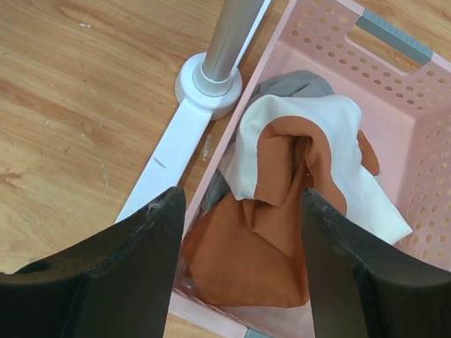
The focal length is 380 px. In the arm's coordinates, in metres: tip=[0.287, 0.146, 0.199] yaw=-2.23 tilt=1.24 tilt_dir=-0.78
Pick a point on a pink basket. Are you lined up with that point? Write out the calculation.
Pink basket: pixel (422, 105)
Where the gripper would land if lowered straight down: (178, 246)
Error right in the image ≈ 0.246 m
Error up in the image ≈ 0.154 m
Image right, in the arm's axes = (cos(yaw), sin(yaw)) = (cos(-2.23), sin(-2.23)) = (-0.612, -0.790)
Image up, in the arm's axes = (-sin(yaw), cos(yaw)) = (0.790, -0.612)
Move = error right × image right + error up × image up = 0.246 × (-0.612, -0.790) + 0.154 × (0.790, -0.612) = (-0.029, -0.289) m
Goal = tip + move = (0.287, 0.146) + (-0.029, -0.289) = (0.258, -0.143) m
Distance to move = √((-0.029)² + (-0.289)²) = 0.290 m
Lined up (within 0.02 m)? 0.290 ≥ 0.02, so no
